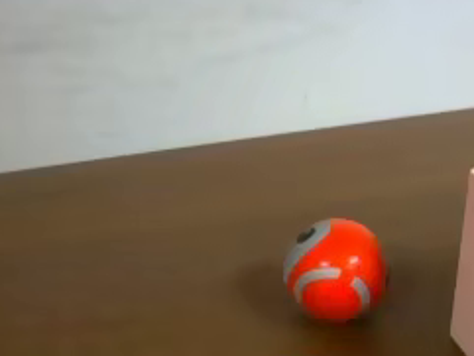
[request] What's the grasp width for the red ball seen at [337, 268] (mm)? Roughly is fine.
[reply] That'd be about 56 mm.
